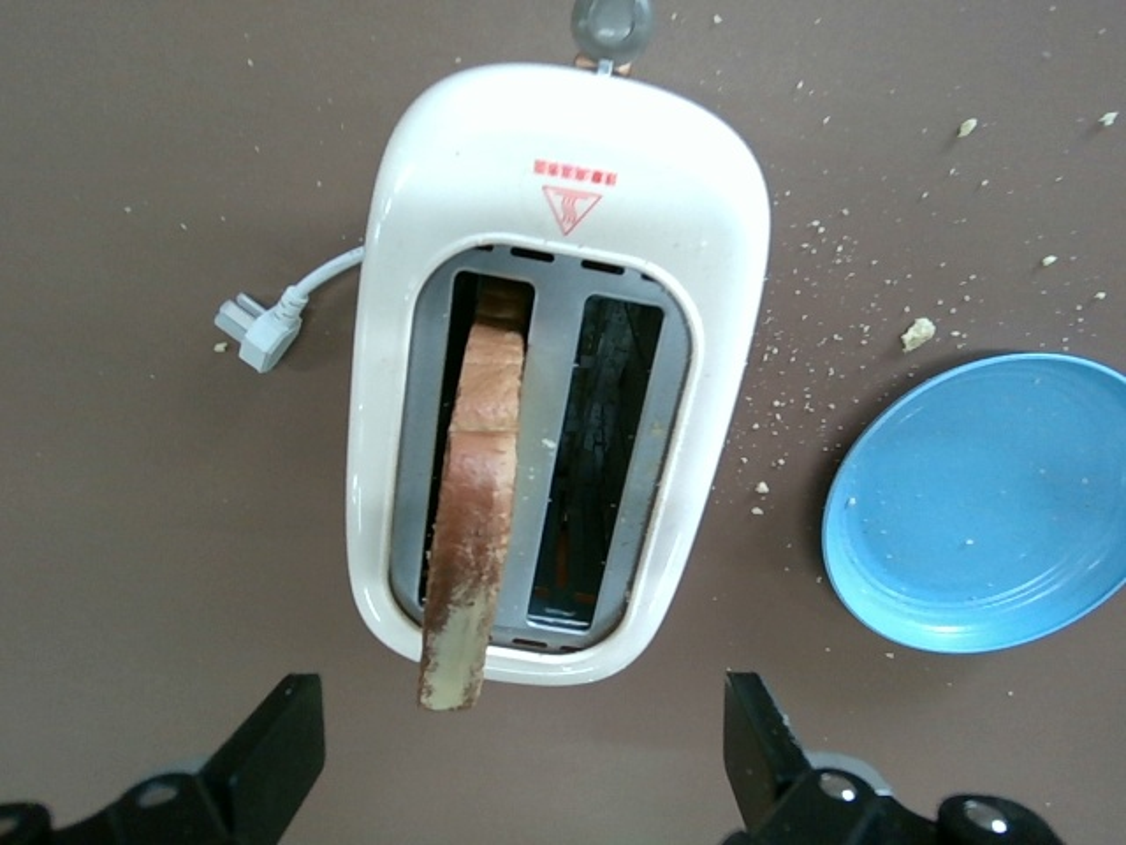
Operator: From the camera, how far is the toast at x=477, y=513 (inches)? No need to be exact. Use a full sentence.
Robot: In camera coordinates, the toast at x=477, y=513 has a depth of 6 in.
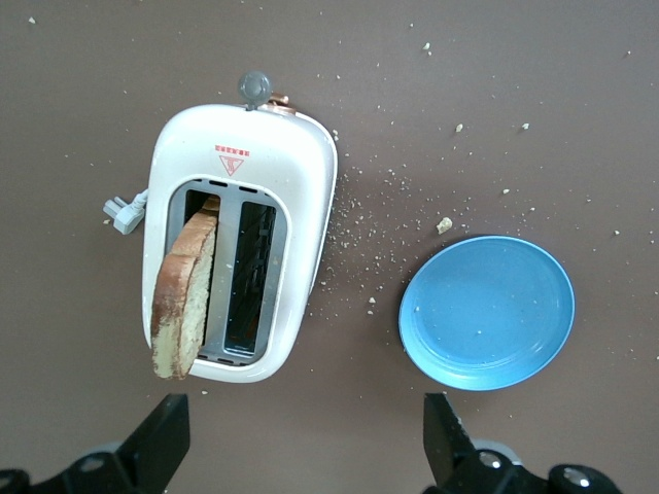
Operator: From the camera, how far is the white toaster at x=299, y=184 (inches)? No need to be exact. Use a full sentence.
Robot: In camera coordinates, the white toaster at x=299, y=184 has a depth of 11 in.
